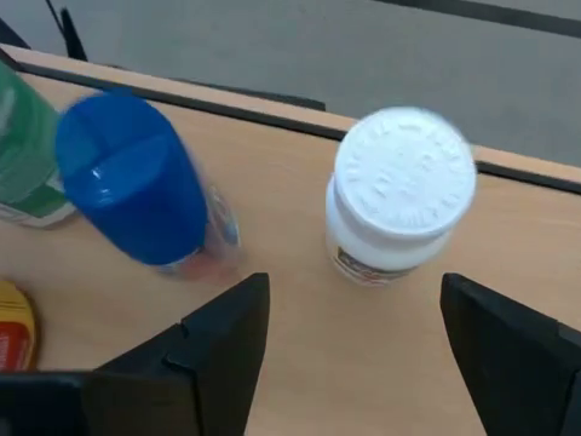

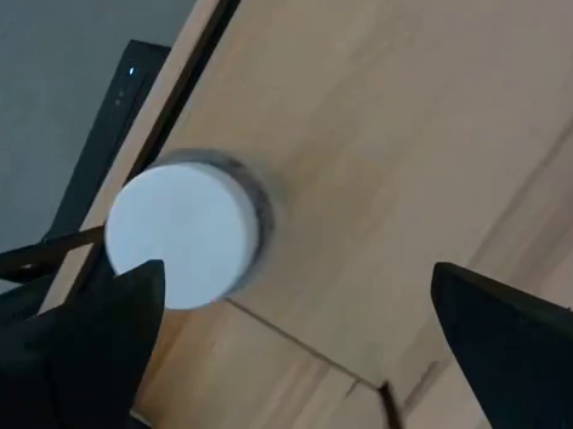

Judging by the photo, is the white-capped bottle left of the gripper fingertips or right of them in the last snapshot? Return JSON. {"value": "left"}
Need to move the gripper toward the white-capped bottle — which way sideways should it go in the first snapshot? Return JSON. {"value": "right"}
